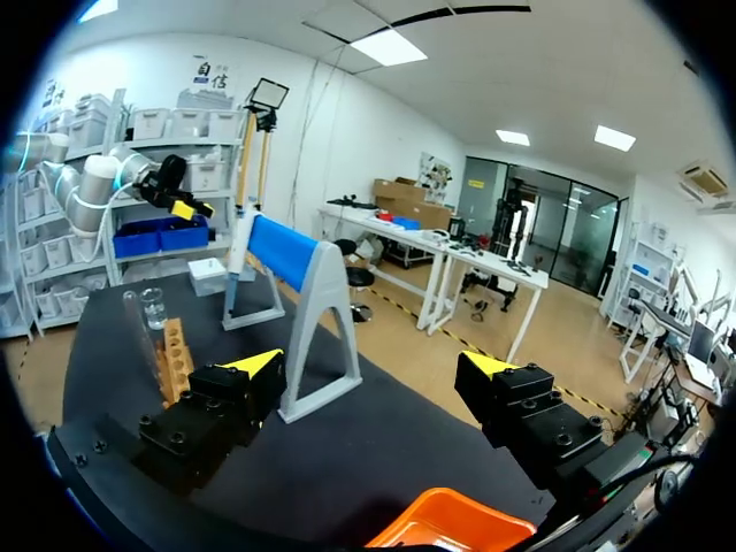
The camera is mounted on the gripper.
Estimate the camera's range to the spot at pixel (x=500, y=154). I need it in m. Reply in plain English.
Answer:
From where the picture was taken, the spot at pixel (x=500, y=154) is about 4.69 metres away.
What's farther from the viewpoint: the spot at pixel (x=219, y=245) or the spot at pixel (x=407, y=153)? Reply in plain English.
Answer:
Of the spot at pixel (x=219, y=245) and the spot at pixel (x=407, y=153), the one farther from the camera is the spot at pixel (x=407, y=153).
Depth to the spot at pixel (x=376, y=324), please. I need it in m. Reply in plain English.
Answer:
Relative to the camera, the spot at pixel (x=376, y=324) sits at a depth of 2.03 metres.
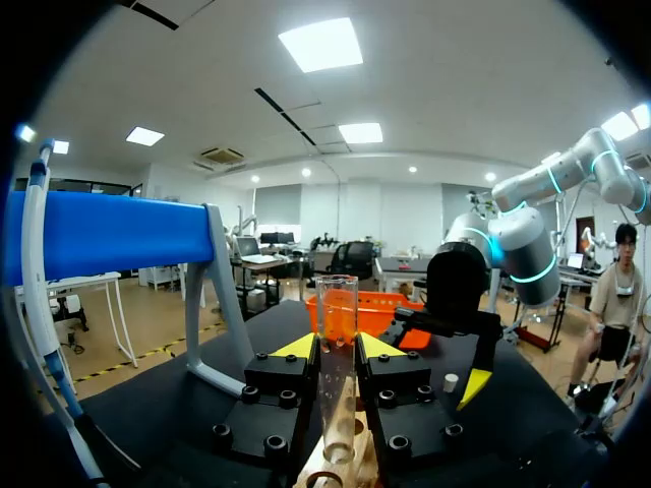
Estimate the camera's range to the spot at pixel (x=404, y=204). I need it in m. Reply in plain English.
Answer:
From where the picture was taken, the spot at pixel (x=404, y=204) is about 5.01 metres away.
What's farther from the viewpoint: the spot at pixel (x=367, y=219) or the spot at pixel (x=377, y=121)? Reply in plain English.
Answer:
Of the spot at pixel (x=367, y=219) and the spot at pixel (x=377, y=121), the one farther from the camera is the spot at pixel (x=367, y=219).
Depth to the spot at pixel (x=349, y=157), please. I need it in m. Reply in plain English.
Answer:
Relative to the camera, the spot at pixel (x=349, y=157) sits at a depth of 3.71 metres.
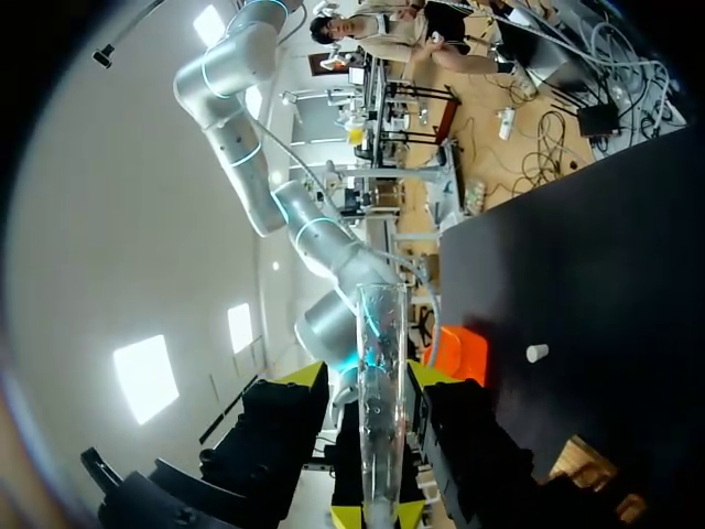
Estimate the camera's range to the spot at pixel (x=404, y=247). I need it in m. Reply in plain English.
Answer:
From where the picture was taken, the spot at pixel (x=404, y=247) is about 4.06 metres away.
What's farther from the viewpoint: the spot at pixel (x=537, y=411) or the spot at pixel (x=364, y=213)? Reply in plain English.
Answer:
Of the spot at pixel (x=537, y=411) and the spot at pixel (x=364, y=213), the one farther from the camera is the spot at pixel (x=364, y=213).
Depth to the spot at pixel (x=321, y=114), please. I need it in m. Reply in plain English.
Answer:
Relative to the camera, the spot at pixel (x=321, y=114) sits at a depth of 4.86 metres.
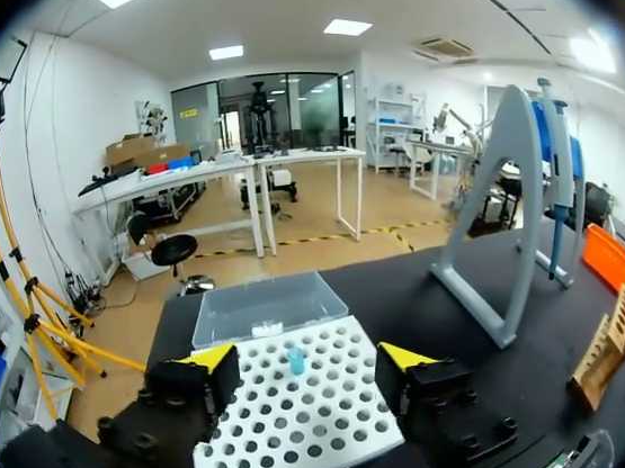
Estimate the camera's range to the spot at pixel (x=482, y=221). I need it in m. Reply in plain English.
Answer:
From where the picture was taken, the spot at pixel (x=482, y=221) is about 2.14 metres away.
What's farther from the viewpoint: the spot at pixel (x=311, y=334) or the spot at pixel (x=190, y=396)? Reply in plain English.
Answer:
Of the spot at pixel (x=311, y=334) and the spot at pixel (x=190, y=396), the one farther from the camera is the spot at pixel (x=311, y=334).
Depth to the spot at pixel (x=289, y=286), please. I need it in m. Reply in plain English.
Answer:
Relative to the camera, the spot at pixel (x=289, y=286) sits at a depth of 0.27 metres.
